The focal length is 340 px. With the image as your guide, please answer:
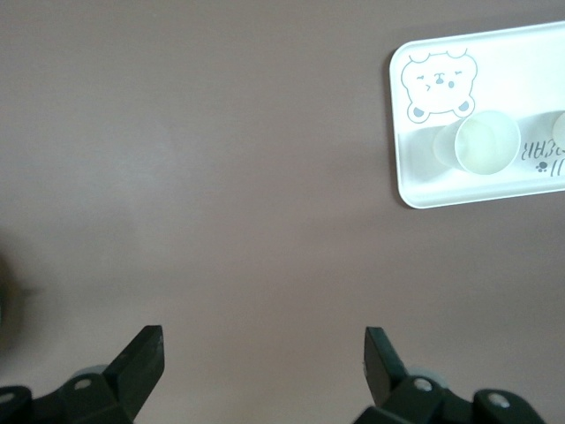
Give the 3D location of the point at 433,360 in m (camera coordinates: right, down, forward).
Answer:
(0.231, 0.226, 0.529)

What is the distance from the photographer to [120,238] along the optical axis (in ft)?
1.625

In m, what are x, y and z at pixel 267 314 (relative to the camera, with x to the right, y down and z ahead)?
(-0.026, 0.148, 0.515)

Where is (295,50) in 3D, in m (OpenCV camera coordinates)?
(0.013, -0.220, 0.454)

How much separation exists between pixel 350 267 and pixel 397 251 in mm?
72

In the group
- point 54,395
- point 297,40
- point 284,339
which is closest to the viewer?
point 54,395

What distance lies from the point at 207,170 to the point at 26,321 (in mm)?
363

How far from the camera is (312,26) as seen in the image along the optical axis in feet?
1.474

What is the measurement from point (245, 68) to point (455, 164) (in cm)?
29.9

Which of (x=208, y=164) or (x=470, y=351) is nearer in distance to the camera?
(x=208, y=164)

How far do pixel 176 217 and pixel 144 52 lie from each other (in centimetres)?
22.6

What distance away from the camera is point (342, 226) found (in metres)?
0.493

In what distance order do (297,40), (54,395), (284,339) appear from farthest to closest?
1. (284,339)
2. (297,40)
3. (54,395)

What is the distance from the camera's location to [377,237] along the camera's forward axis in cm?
49.6

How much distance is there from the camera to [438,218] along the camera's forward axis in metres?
0.492

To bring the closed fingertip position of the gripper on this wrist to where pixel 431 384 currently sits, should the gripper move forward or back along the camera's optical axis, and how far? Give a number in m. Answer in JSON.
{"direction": "back", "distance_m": 0.061}

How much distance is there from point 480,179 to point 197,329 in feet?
1.541

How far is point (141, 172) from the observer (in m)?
0.480

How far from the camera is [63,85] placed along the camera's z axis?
460 millimetres

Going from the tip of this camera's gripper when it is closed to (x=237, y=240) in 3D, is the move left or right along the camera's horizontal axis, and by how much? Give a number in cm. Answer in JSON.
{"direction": "left", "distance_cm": 5.8}

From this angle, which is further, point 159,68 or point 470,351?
point 470,351

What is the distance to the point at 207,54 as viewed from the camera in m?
0.454

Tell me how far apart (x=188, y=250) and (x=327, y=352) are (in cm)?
26.2

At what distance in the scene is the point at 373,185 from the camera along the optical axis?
1.588 feet

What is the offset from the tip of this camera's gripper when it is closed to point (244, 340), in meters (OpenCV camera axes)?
(-0.051, 0.128, 0.358)

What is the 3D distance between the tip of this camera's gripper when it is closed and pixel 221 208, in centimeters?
34.2

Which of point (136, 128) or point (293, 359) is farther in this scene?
point (293, 359)
